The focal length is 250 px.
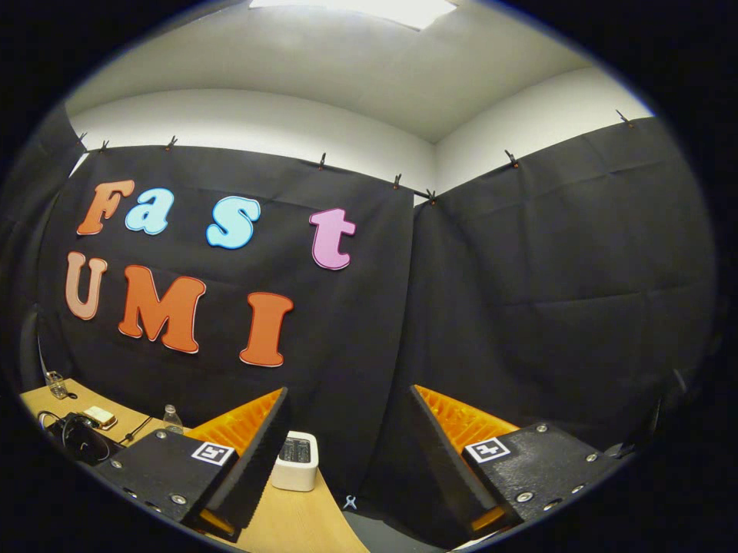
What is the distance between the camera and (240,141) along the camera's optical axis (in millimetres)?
1319

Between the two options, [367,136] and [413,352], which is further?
[367,136]

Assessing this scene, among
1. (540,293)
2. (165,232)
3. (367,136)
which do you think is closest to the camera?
(540,293)

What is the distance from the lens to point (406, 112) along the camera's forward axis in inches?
62.47

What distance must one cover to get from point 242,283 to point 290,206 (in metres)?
0.324

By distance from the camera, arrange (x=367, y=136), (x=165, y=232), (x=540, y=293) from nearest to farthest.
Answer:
1. (x=540, y=293)
2. (x=165, y=232)
3. (x=367, y=136)

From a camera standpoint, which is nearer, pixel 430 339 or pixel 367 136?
pixel 430 339

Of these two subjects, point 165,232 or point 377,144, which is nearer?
point 165,232

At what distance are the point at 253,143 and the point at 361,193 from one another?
1.111 metres

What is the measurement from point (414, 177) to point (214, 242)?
4.917ft

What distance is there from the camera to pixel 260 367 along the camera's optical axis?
65.9cm

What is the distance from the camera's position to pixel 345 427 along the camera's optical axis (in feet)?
2.228

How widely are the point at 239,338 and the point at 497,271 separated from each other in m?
0.747

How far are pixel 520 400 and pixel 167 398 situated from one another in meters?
1.021

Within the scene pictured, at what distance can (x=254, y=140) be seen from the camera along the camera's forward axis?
1.362 metres

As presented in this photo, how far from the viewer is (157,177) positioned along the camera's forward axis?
0.671 metres

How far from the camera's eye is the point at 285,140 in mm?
1447

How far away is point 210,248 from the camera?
0.679 metres

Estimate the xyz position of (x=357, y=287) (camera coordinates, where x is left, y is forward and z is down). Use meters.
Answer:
(0.033, 0.779, 0.037)

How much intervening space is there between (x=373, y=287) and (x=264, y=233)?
0.393 metres

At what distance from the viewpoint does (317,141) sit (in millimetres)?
1533

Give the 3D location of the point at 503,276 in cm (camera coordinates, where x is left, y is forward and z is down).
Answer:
(-33.7, 57.3, -0.9)

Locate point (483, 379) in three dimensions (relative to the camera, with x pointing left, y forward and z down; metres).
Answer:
(-0.284, 0.519, 0.270)
